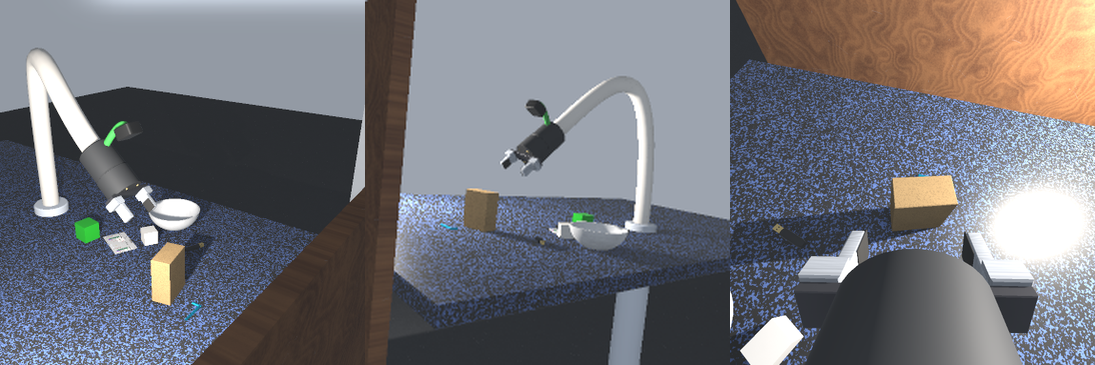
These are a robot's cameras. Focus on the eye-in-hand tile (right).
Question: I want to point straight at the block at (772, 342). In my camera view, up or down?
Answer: Down.

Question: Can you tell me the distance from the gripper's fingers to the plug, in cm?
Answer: Around 19.9 centimeters.

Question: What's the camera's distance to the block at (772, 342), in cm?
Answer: Around 19.0 centimeters.

